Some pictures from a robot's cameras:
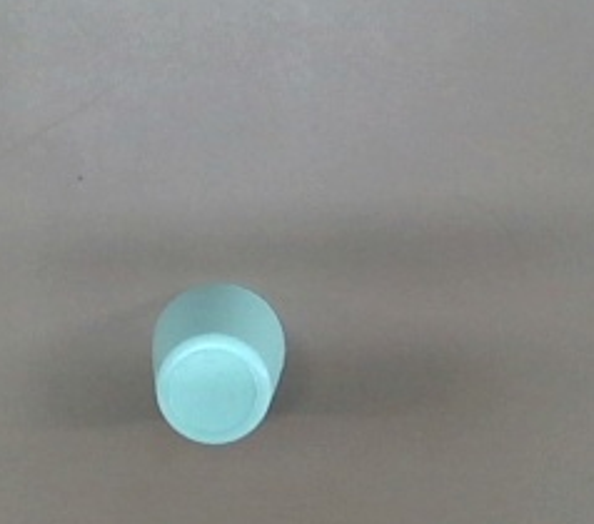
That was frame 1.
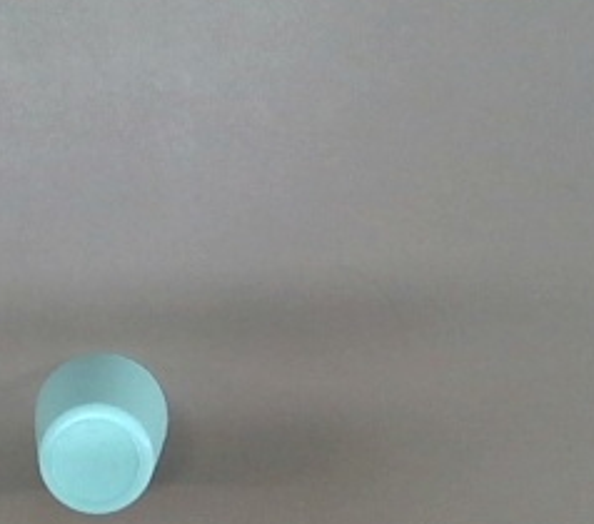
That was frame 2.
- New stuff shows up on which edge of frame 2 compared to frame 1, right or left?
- Right.
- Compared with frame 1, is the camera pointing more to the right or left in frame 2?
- Right.
